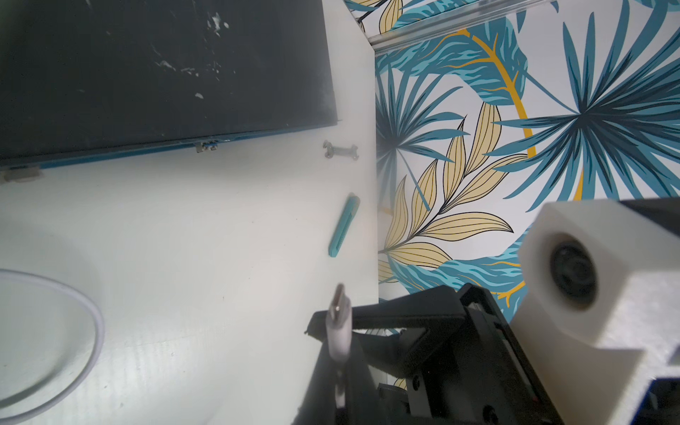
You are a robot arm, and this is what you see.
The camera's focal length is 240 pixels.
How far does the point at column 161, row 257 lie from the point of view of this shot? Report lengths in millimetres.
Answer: 192 mm
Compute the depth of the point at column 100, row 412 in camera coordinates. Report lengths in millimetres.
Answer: 159 mm
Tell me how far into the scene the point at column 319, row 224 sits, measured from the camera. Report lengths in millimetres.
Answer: 405 mm
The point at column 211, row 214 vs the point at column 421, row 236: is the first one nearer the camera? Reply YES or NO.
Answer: YES
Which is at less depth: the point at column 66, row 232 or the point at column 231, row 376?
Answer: the point at column 66, row 232
